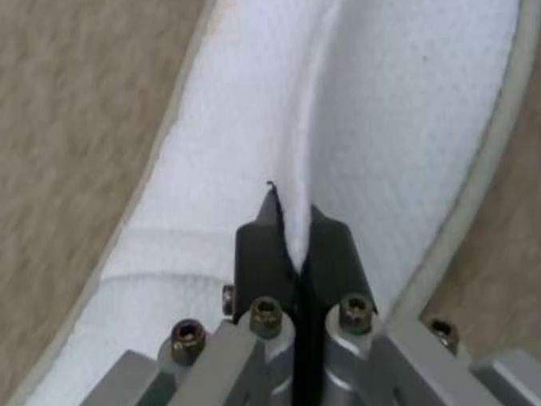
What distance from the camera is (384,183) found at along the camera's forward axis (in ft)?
0.439

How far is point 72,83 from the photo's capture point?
6.85 inches

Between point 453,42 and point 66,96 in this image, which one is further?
point 66,96

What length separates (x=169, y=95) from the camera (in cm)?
16.1

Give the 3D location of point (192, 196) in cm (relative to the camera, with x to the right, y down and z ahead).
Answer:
(-3.1, -0.2, 14.8)

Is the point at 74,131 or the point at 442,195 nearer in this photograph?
the point at 442,195

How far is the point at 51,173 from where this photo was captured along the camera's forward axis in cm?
16.3

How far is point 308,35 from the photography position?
144mm

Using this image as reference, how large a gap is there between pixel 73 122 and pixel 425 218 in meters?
0.149

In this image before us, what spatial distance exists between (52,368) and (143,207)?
5.8 cm

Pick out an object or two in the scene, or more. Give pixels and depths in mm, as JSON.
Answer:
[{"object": "white slipper", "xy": [378, 88], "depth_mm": 139}]

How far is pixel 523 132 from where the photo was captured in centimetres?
13.0

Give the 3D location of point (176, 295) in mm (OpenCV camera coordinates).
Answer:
(-35, 26, 138)

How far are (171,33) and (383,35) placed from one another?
9.1cm

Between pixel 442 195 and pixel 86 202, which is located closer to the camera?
pixel 442 195

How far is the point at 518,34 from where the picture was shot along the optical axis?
0.448 feet

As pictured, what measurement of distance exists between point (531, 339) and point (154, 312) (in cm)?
12.1

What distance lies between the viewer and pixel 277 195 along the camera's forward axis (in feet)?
0.431
